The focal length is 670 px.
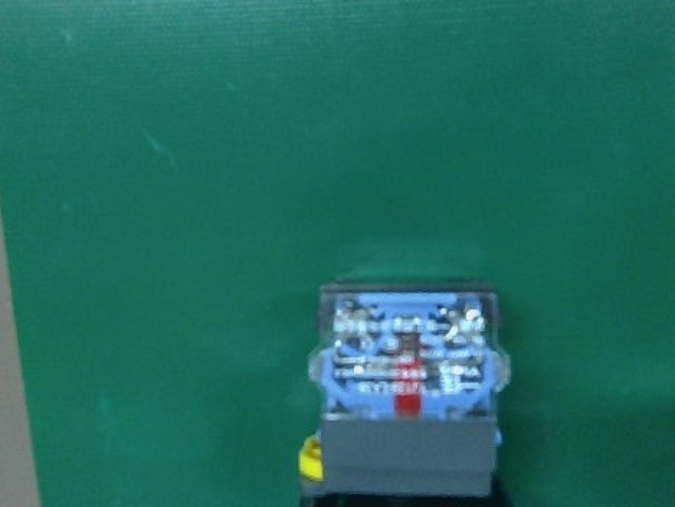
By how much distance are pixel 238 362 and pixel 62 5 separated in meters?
0.083

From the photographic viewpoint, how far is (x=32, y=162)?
0.467 feet

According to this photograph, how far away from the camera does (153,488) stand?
0.498ft

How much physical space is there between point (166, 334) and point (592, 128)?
3.91 inches

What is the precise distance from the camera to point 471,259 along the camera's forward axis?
0.455 ft

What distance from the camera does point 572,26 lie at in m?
0.133

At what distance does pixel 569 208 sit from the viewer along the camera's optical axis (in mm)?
135

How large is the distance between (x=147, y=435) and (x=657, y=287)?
11.5cm

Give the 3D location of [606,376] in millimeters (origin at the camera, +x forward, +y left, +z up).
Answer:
(139, -57, -26)

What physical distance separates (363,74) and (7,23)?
7.5 centimetres

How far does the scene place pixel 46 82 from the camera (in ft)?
0.463

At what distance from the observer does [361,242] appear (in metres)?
0.140

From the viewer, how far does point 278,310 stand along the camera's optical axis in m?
0.144

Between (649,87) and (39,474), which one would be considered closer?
(649,87)

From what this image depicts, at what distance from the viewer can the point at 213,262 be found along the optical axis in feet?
0.468

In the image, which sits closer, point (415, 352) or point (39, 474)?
point (415, 352)

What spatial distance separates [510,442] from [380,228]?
0.055 metres

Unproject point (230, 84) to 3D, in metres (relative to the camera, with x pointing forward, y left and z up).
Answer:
(0.139, 0.022, 0.035)

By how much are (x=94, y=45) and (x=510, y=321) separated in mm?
104

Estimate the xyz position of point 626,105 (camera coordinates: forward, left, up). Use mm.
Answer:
(134, -59, 30)
